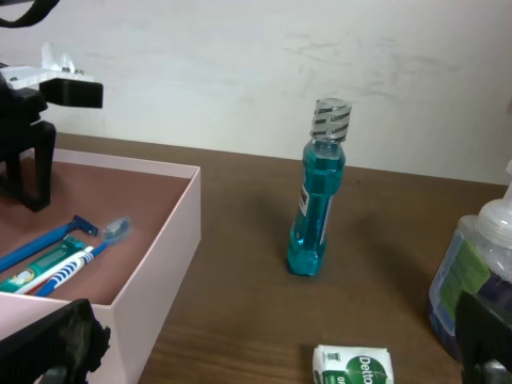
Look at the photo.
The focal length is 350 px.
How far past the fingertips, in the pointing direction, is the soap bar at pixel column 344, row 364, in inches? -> That'd be 3.8 inches.
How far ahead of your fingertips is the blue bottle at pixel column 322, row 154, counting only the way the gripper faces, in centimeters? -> Roughly 21.5 centimeters ahead of the tips.
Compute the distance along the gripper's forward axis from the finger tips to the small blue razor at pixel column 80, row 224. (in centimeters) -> Approx. 26.4 centimeters.
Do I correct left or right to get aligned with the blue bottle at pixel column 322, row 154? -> Easy: right.
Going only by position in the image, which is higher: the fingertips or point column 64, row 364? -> The fingertips are higher in the image.
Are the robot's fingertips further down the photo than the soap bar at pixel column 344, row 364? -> No.
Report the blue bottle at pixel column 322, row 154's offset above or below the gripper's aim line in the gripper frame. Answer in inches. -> The up/down move of the end effector in its own frame that lines it up with the blue bottle at pixel column 322, row 154 is 1.0 inches down.
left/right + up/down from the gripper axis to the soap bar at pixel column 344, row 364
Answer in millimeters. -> The alignment correction needed for the soap bar at pixel column 344, row 364 in the end effector's frame is 57 millimeters to the right and 140 millimeters down.
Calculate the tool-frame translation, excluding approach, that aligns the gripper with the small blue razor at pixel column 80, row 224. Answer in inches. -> It's 8.1 inches to the left and 4.9 inches down.
